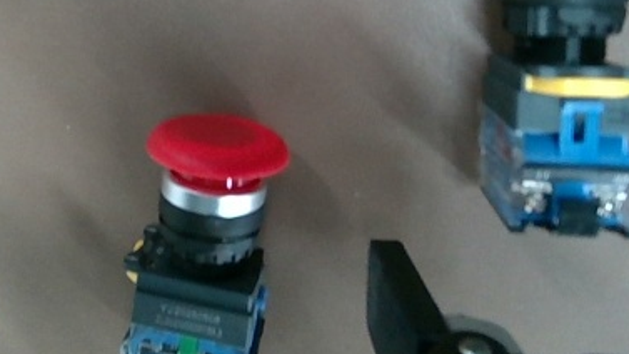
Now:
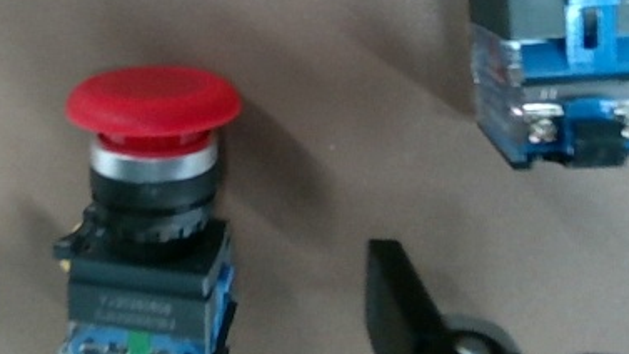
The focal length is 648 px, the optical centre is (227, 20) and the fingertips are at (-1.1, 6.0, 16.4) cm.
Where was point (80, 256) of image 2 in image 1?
[146, 269]
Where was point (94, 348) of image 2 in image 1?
[149, 347]
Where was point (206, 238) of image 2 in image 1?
[251, 263]
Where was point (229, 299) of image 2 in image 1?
[260, 314]
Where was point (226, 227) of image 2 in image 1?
[263, 254]
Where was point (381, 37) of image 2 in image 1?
[406, 107]
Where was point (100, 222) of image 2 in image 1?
[162, 242]
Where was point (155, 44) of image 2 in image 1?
[214, 92]
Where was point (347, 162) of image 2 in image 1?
[369, 207]
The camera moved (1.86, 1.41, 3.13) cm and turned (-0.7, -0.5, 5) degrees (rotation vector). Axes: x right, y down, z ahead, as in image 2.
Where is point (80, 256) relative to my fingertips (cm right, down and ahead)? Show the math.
In image 1: (146, 269)
Lens distortion: small
With the camera's turn undone = (146, 269) rotated by (0.7, 0.5, -5) degrees = (174, 266)
Parallax in x = 174 - 80 = 94 px
Pixels from centre = 174 - 227 = -53 px
Depth = (focal length * move right - pixels from centre * move ahead) / parallax = (648 * 1.86 - (-53) * 3.13) / 94 = (1205.28 - (-165.89)) / 94 = 1371.17 / 94 = 14.6 cm
Right of the camera = (x - centre x) * depth / focal length = (80 - 227) * 14.6 / 648 = -3.3 cm
Down from the camera = (y - centre y) * depth / focal length = (256 - 20) * 14.6 / 648 = 5.3 cm
Offset = (right, down, depth) - fingertips = (-3.3, 5.3, 14.6) - (-1.1, 6.0, 16.4) = (-2.2, -0.7, -1.8) cm
Would the fingertips close on that exact spot? maybe
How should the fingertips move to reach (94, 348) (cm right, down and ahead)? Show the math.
In image 1: (149, 347)
Lens distortion: small
With the camera's turn undone = (149, 347) rotated by (0.7, 0.5, -5) degrees = (183, 342)
Parallax in x = 183 - 94 = 89 px
Pixels from centre = 183 - 227 = -44 px
Depth = (focal length * move right - pixels from centre * move ahead) / parallax = (648 * 1.86 - (-44) * 3.13) / 89 = (1205.28 - (-137.72)) / 89 = 1343 / 89 = 15.1 cm
Right of the camera = (x - centre x) * depth / focal length = (94 - 227) * 15.1 / 648 = -3.1 cm
Down from the camera = (y - centre y) * depth / focal length = (348 - 20) * 15.1 / 648 = 7.6 cm
Offset = (right, down, depth) - fingertips = (-3.1, 7.6, 15.1) - (-1.1, 6.0, 16.4) = (-2.0, 1.6, -1.3) cm
Would the fingertips close on that exact spot? maybe
